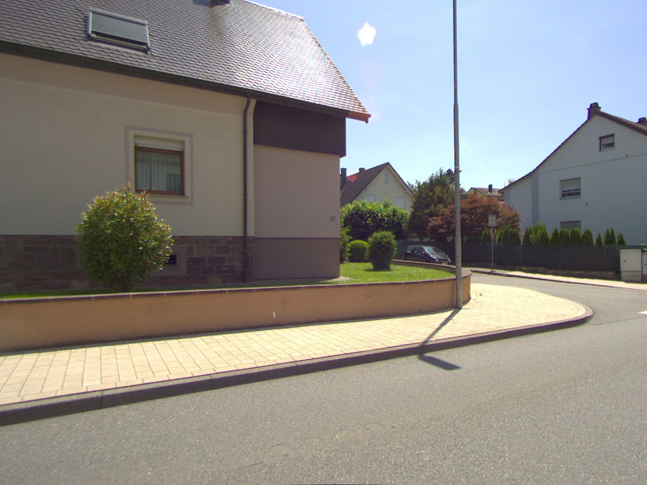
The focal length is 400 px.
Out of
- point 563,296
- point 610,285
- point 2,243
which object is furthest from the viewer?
point 610,285

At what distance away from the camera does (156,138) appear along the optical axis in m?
9.57

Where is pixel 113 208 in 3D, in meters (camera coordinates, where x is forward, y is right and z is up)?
(6.69, -3.46, 0.54)

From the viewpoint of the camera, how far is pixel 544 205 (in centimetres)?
2971

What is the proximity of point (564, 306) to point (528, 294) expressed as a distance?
2.22m

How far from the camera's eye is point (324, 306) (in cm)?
729

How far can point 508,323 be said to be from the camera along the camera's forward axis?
276 inches

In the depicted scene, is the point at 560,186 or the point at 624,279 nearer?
the point at 624,279

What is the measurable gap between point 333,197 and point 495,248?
15739 mm

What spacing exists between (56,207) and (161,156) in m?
2.52

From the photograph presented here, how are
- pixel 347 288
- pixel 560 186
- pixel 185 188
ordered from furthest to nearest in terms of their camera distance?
pixel 560 186 > pixel 185 188 > pixel 347 288

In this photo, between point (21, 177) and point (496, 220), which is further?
point (496, 220)

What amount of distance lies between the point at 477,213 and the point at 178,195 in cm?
2170

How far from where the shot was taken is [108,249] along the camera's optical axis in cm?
660

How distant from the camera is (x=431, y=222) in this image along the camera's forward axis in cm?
2852

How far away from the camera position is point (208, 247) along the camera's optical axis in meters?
9.88

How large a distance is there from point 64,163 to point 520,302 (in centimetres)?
1072

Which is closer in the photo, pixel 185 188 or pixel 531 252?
pixel 185 188

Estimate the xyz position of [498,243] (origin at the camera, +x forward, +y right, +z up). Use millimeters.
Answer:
(23737, 10621, -56)

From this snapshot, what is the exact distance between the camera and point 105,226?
654 centimetres

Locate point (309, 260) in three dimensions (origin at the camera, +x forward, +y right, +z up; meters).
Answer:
(11.63, -0.42, -0.52)

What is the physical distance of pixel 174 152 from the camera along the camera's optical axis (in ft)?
32.9

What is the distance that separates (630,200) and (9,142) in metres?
30.7
